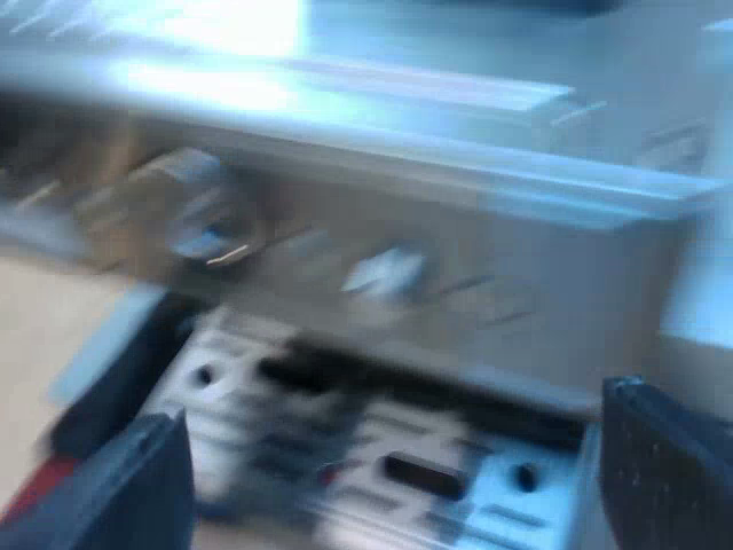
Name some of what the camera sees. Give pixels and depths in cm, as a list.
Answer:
- drip tray [458,481]: 39.9 cm

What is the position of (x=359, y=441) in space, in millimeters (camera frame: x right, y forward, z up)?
(-11, 423, -93)

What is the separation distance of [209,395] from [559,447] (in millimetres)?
223

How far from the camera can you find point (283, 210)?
0.225m

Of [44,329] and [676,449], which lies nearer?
[676,449]

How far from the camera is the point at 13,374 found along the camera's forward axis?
0.567 m

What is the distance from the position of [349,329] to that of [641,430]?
17.6 cm

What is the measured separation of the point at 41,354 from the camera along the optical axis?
22.68 inches

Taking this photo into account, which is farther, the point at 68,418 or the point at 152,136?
the point at 68,418

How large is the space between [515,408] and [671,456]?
0.342 meters

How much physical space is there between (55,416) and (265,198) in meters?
0.395

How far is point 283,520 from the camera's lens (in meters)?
0.413

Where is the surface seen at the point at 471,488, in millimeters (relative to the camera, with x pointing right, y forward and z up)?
(53, 395, -113)

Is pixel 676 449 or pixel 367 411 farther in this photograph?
pixel 367 411

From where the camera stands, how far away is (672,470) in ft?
0.284

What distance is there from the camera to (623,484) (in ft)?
0.332

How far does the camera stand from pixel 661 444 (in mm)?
89

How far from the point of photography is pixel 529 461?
401 mm
